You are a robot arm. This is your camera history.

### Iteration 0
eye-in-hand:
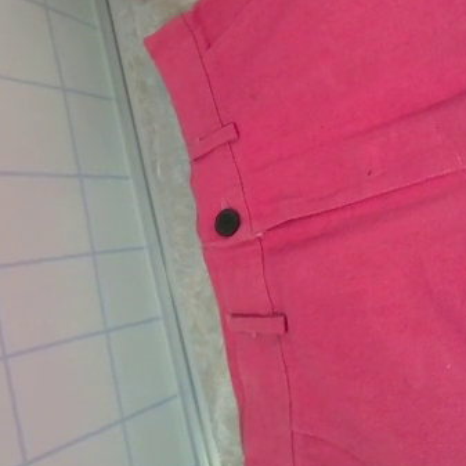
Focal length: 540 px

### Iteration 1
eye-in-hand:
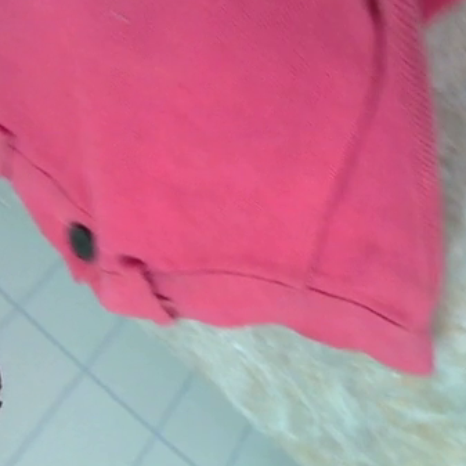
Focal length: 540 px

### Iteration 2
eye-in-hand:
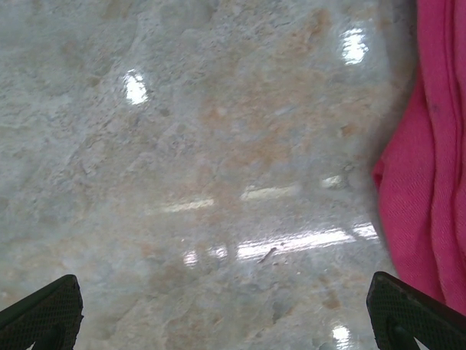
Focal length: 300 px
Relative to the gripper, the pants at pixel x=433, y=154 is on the right.
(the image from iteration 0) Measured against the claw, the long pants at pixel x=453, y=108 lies right.
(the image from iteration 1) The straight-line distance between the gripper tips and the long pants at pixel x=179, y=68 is 111 millimeters.
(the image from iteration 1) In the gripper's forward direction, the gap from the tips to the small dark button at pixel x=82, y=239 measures 162 millimeters.
